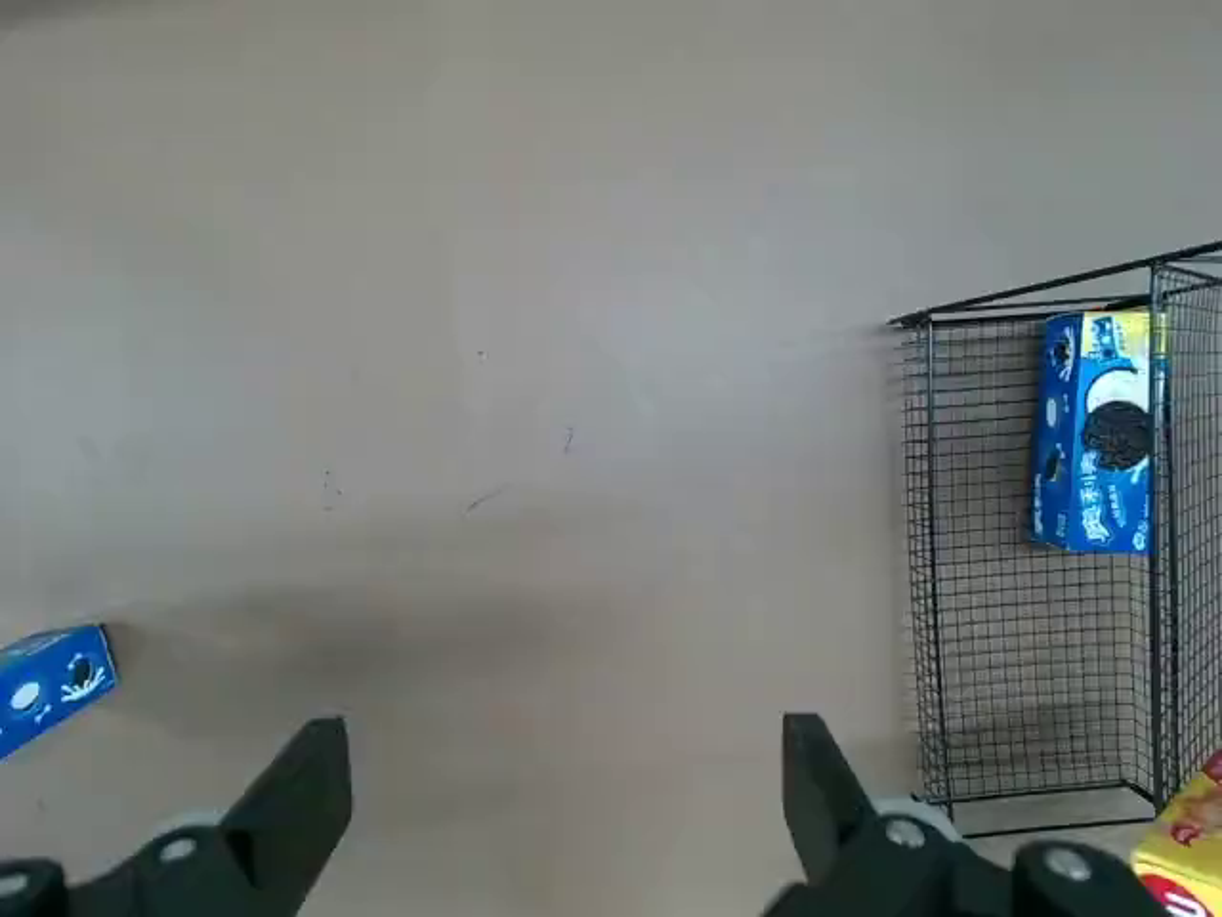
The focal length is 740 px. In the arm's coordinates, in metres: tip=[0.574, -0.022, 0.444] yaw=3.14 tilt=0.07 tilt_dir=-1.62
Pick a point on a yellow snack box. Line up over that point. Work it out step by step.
Yellow snack box: at (1177, 858)
Going straight down, the gripper lands at: (603, 506)
Offset right in the image ≈ 0.272 m
Offset up in the image ≈ -0.144 m
Image right, in the arm's axes = (cos(yaw), sin(yaw)) = (cos(3.14), sin(3.14)) = (-1.000, 0.002)
Image up, in the arm's axes = (-sin(yaw), cos(yaw)) = (-0.002, -1.000)
Move = offset right × image right + offset up × image up = 0.272 × (-1.000, 0.002) + (-0.144) × (-0.002, -1.000) = (-0.272, 0.145) m
Target = tip + move = (0.574, -0.022) + (-0.272, 0.145) = (0.302, 0.123) m
Length of the move = √((-0.272)² + 0.145²) = 0.308 m
Lined up to begin with (within 0.02 m)? 0.308 ≥ 0.02, so no
